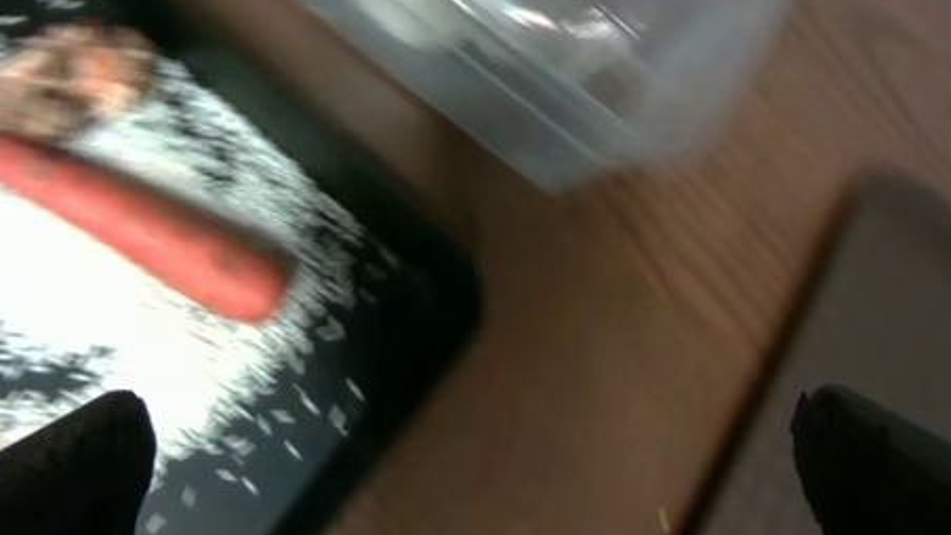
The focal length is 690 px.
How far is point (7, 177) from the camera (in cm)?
25.3
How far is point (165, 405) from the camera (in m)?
0.27
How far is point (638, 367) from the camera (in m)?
0.34
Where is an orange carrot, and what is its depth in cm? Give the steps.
Pixel: (165, 236)
Edge pixels: (108, 244), (142, 186)
Apparent size = sqrt((142 - 108)^2 + (244 - 186)^2) = 67 px
Real size ≈ 2.5 cm
Depth = focal length * real size / apparent size = 690 * 2.5 / 67 = 25.7 cm
